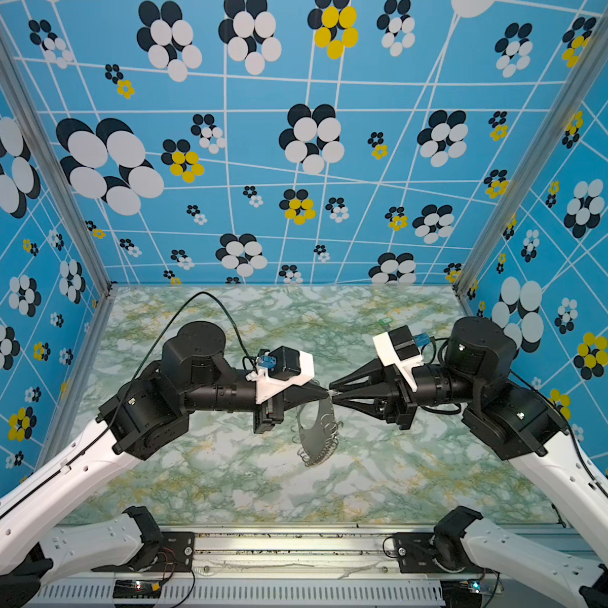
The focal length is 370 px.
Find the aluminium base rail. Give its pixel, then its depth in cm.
(343, 570), 73.3 cm
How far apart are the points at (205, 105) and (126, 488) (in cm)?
88.3
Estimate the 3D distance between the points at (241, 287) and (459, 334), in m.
0.846
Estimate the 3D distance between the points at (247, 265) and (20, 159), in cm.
64.7
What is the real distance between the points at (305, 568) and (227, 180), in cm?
91.5
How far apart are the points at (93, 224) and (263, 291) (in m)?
0.544
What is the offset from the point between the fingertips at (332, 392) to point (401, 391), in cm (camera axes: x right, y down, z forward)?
8.4, -0.9, -4.1
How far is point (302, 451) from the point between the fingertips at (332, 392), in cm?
17.9
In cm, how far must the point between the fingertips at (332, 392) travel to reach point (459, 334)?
18.3
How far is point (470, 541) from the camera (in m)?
0.616
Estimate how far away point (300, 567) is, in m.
0.736
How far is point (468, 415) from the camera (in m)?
0.478
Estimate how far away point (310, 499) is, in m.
0.820
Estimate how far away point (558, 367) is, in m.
0.860
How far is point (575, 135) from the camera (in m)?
0.813
